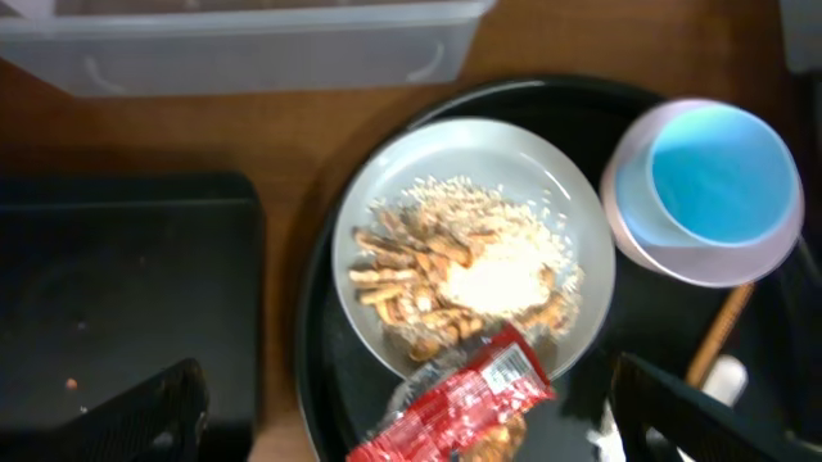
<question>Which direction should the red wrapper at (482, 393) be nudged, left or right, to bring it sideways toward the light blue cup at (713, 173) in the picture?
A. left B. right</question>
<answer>B</answer>
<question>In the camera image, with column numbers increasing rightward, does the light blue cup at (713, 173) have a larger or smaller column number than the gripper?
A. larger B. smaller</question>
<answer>A</answer>
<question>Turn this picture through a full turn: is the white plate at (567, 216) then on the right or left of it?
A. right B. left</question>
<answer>A</answer>
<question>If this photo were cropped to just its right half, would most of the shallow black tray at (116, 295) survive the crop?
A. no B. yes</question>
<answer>A</answer>
